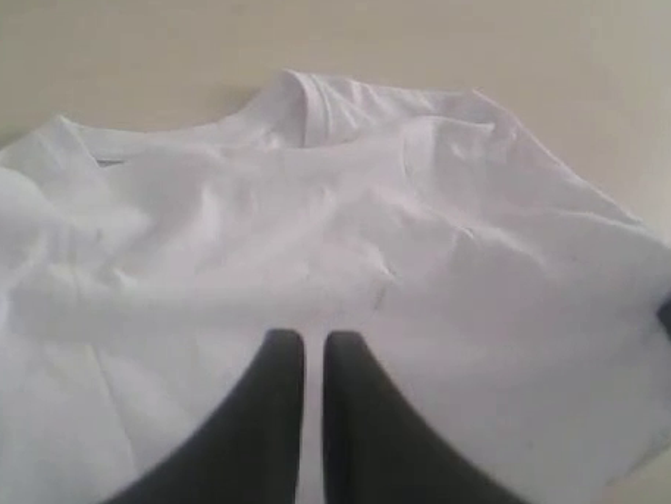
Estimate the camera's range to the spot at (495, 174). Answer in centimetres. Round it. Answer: The depth is 54 cm.
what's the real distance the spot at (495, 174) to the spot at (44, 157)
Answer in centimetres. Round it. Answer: That's roughly 31 cm.
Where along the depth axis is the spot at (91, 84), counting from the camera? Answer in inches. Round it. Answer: Roughly 18 in.
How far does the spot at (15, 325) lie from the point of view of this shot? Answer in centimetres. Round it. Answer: I'd estimate 36 cm.
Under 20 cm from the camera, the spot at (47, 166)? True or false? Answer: False.
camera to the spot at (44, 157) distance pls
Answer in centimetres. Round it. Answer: Roughly 41 cm from the viewpoint.
